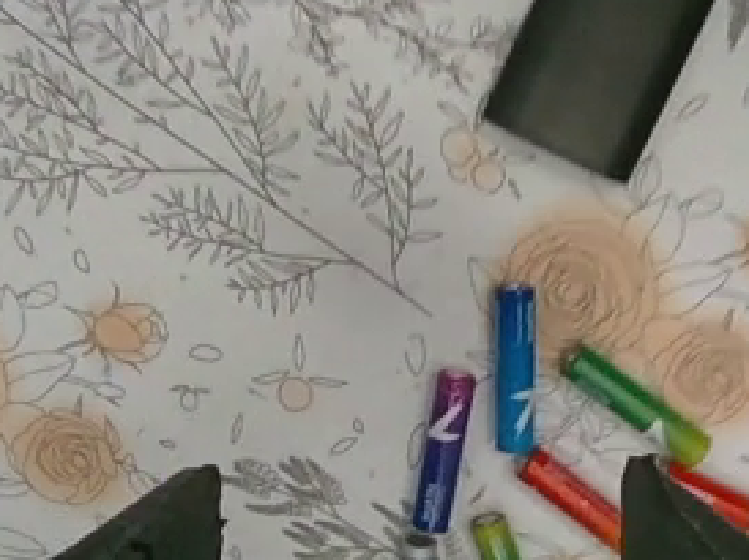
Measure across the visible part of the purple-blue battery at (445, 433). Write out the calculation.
Real size ≈ 4.4 cm
Opposite edges: (427, 530), (458, 369)
Apparent size = sqrt((458 - 427)^2 + (530 - 369)^2) = 164 px
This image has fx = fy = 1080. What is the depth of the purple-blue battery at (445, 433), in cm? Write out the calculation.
Distance from the camera = focal length * real size / apparent size = 1080 * 4.4 / 164 = 29.0 cm
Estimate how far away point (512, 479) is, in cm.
28.8
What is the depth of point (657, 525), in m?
0.12
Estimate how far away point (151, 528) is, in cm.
11.6
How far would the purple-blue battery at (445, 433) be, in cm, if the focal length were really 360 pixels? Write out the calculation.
Distance from the camera = focal length * real size / apparent size = 360 * 4.4 / 164 = 9.7 cm
